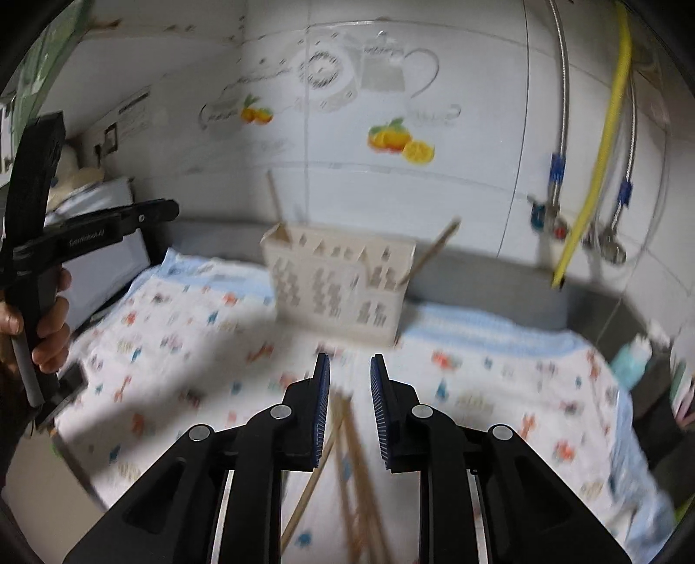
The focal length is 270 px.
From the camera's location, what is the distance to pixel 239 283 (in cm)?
49.6

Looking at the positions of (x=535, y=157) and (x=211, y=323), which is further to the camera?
(x=211, y=323)

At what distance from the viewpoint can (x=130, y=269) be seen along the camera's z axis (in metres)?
0.489

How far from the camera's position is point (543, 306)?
0.388m

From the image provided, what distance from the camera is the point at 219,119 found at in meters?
0.376

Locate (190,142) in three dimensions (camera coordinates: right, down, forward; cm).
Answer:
(-32.1, -31.5, 41.5)

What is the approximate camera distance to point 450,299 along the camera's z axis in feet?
1.440

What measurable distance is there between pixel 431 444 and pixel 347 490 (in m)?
0.219

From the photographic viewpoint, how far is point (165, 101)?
1.189 feet

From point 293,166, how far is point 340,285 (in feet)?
0.761

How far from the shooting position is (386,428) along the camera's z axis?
76 mm

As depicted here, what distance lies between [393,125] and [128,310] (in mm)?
599

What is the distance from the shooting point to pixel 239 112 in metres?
0.364

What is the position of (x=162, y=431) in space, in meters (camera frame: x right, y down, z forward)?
(-0.232, 0.172, 0.245)

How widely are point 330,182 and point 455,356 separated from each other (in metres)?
0.334

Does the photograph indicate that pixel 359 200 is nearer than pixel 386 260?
No

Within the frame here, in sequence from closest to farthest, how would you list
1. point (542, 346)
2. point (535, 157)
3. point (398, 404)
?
point (398, 404) < point (535, 157) < point (542, 346)
